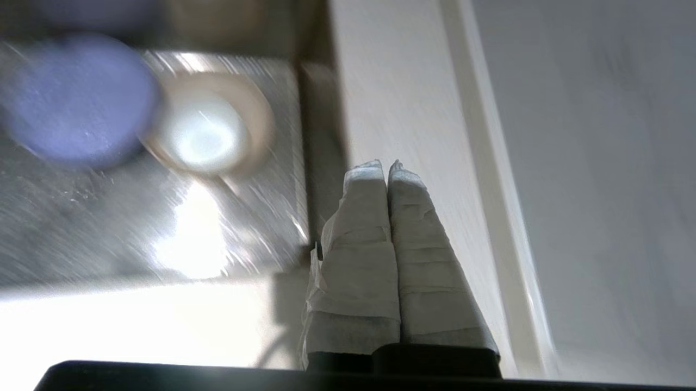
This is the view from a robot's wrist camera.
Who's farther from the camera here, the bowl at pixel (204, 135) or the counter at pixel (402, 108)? the bowl
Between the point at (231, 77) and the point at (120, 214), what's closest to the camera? the point at (120, 214)
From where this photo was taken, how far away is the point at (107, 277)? approx. 471 mm
